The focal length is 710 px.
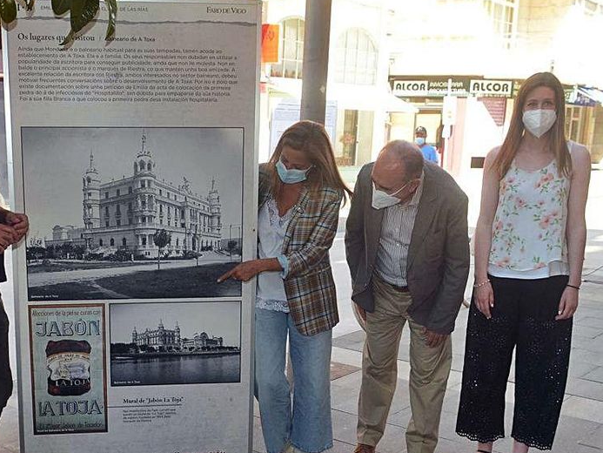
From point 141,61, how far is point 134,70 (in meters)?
0.05

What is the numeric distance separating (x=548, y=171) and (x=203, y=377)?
189cm

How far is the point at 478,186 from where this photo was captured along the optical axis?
24.6 metres

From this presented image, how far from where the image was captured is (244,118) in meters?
2.97

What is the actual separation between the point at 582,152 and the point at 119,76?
2210 millimetres

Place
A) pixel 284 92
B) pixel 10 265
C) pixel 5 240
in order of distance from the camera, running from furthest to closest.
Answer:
pixel 284 92, pixel 10 265, pixel 5 240

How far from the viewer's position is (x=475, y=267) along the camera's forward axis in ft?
12.0

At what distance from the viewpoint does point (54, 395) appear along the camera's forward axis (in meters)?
2.98

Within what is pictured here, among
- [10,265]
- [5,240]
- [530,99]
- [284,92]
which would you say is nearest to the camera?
[5,240]

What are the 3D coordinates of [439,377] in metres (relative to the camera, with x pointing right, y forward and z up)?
(0.69, 3.73, -0.77)

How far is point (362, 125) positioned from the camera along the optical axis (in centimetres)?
2897

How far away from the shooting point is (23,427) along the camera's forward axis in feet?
9.70

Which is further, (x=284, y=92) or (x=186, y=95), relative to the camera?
(x=284, y=92)

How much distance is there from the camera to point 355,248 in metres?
3.78

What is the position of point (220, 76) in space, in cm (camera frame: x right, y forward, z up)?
(-33, 291, 62)

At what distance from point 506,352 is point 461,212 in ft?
2.46

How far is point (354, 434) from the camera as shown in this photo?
426 cm

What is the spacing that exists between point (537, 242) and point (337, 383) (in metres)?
2.11

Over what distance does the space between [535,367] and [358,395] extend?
157 cm

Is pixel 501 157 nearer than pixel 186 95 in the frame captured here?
No

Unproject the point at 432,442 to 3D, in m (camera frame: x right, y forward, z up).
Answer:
(0.67, 3.77, -1.11)

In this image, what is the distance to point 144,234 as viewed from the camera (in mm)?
2969

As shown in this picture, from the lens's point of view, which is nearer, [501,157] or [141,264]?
[141,264]
